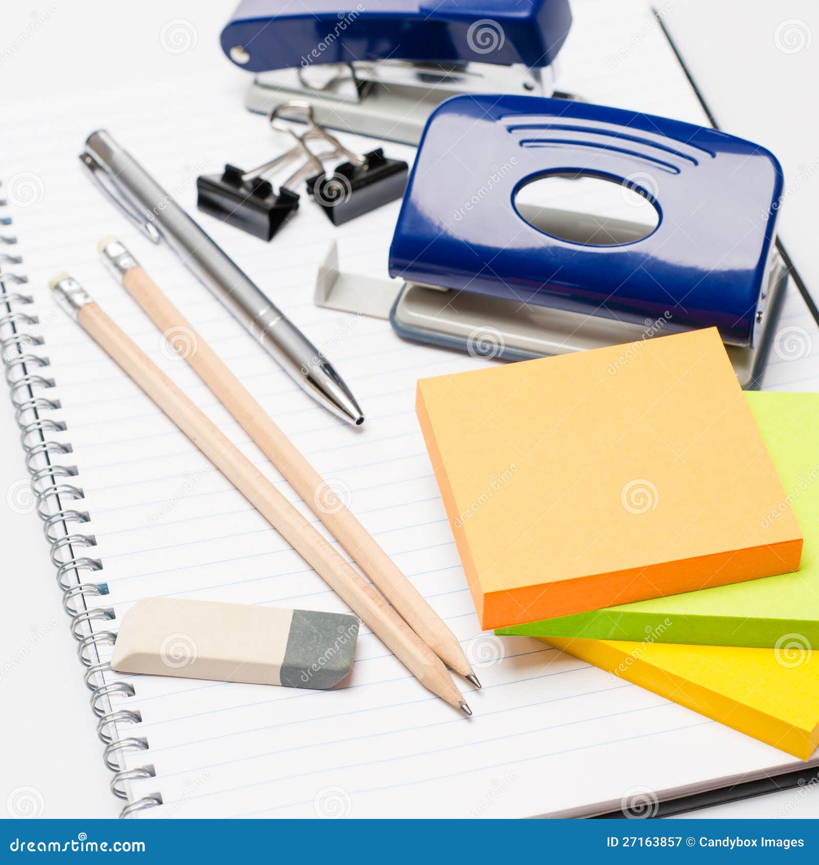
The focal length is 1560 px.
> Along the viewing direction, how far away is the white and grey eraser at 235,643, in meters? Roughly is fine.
Depth: 0.37 m.
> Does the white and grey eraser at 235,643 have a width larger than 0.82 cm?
yes
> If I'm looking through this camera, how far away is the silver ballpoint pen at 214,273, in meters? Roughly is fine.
Depth: 0.45 m.
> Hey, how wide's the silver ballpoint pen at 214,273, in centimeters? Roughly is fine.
Approximately 1 cm.
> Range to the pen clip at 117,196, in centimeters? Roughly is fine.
Roughly 48 cm.
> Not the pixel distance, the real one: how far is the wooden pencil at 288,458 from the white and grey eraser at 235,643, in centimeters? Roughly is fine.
They're about 6 cm apart.
